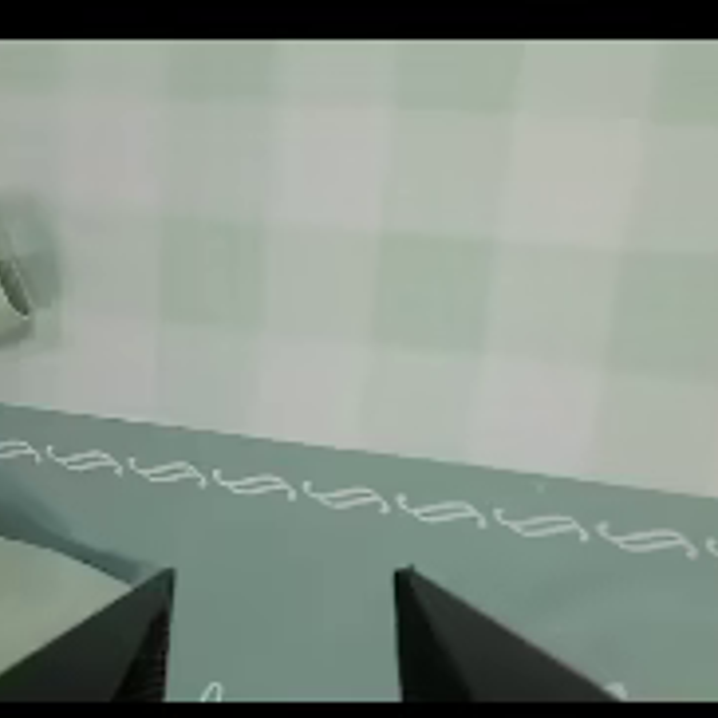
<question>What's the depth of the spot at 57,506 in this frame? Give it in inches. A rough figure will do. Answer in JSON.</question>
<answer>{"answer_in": 14}</answer>
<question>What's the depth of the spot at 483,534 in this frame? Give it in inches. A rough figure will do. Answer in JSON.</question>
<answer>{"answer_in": 13}</answer>
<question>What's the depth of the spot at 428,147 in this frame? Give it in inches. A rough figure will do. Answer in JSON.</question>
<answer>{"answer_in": 12}</answer>
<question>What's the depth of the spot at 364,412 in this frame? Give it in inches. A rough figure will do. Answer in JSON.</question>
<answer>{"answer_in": 13}</answer>
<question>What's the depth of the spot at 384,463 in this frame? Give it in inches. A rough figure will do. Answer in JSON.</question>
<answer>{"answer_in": 13}</answer>
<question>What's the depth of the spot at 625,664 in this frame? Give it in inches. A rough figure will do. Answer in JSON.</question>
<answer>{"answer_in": 13}</answer>
